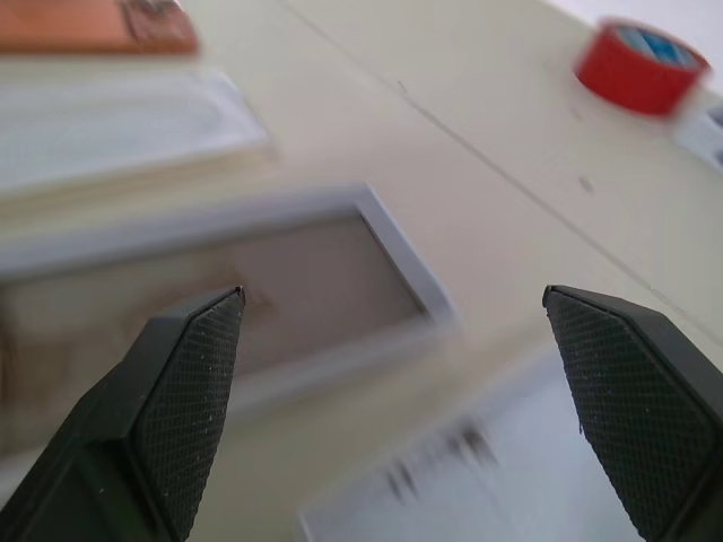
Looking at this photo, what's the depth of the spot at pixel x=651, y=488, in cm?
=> around 6.7 centimetres
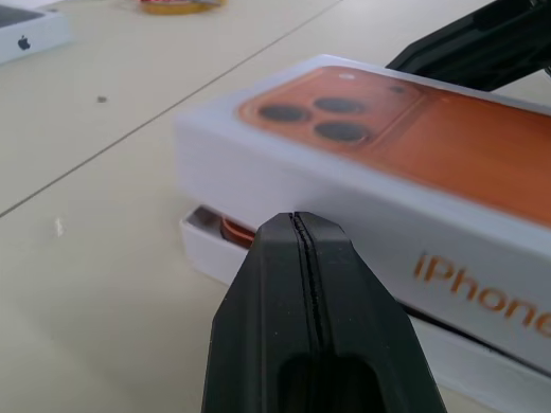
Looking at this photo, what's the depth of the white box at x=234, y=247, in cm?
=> around 12.6 centimetres
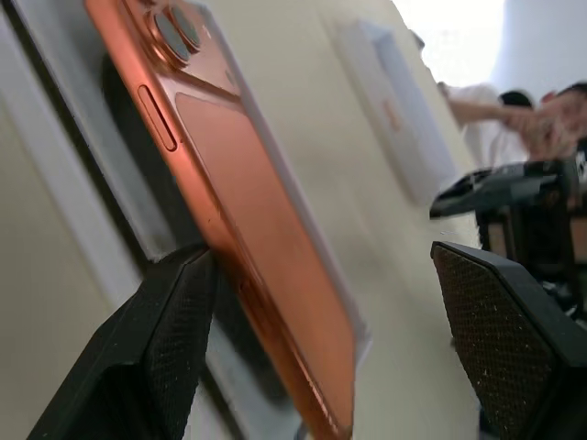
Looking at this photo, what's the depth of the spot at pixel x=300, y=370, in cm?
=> around 9.6 centimetres
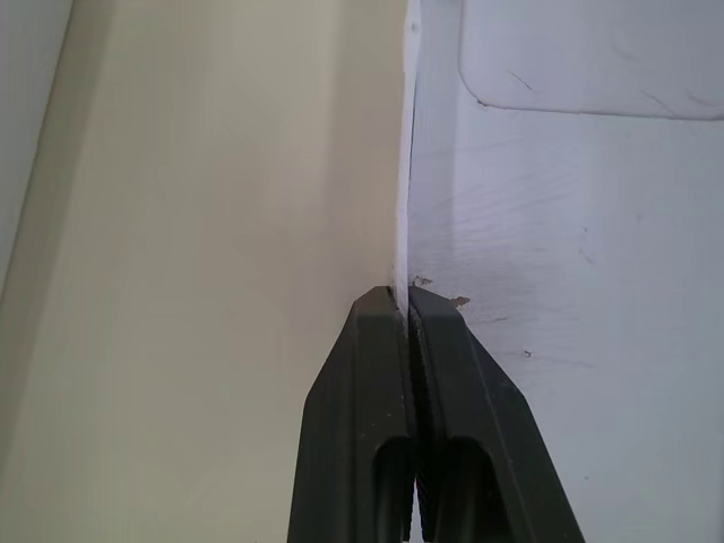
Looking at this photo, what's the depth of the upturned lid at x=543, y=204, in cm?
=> around 10.6 centimetres
